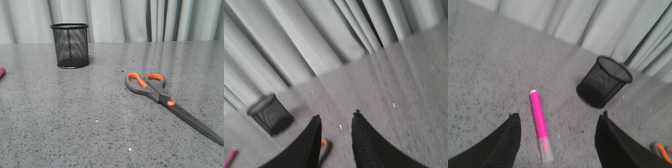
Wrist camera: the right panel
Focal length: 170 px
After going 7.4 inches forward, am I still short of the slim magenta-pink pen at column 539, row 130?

No

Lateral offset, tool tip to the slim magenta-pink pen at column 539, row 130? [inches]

1.2 left

